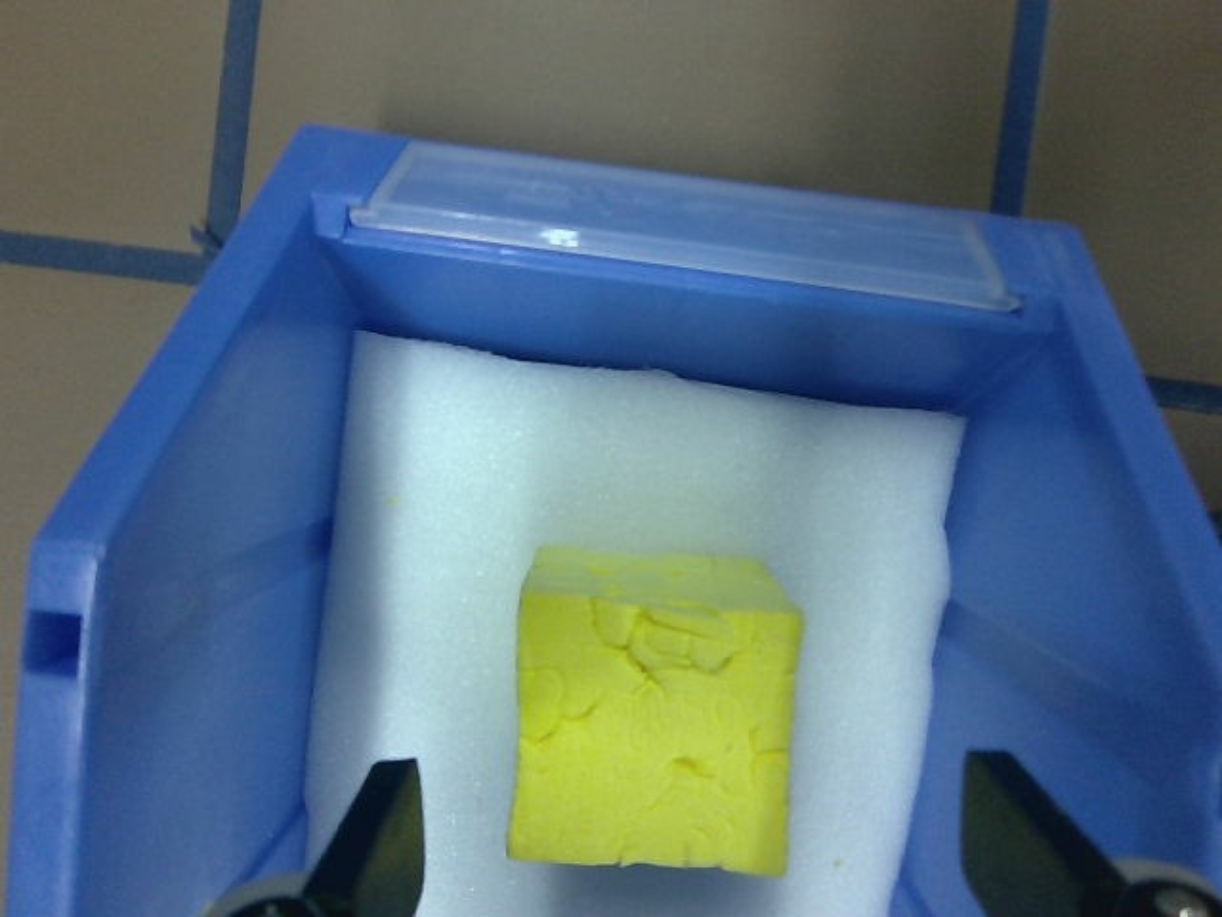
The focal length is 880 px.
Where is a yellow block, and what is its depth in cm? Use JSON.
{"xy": [657, 707], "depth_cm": 18.7}
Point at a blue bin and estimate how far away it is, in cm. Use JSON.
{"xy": [153, 572], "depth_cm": 15.5}
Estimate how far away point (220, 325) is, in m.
0.18
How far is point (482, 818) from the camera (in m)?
0.25
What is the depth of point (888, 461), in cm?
24.3
